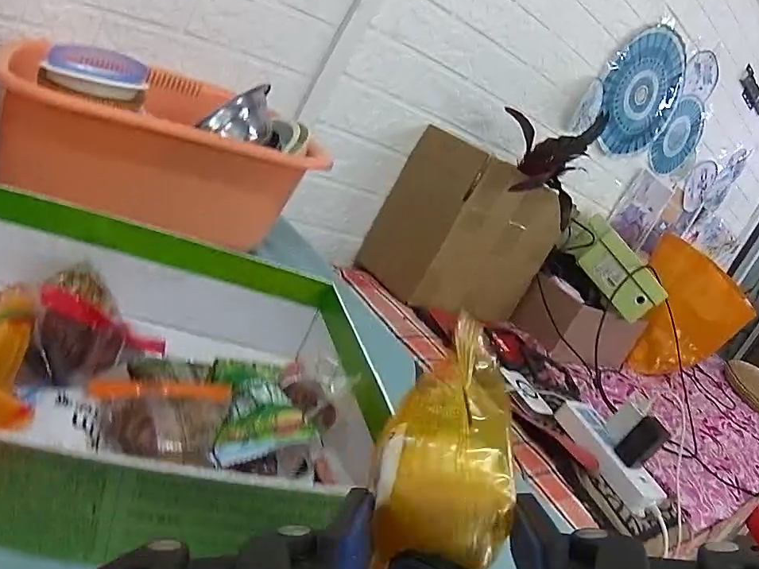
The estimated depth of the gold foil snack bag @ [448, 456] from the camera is 14.2 centimeters.
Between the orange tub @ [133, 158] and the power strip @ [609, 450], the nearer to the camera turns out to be the orange tub.
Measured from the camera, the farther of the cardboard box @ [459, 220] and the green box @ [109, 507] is the cardboard box.
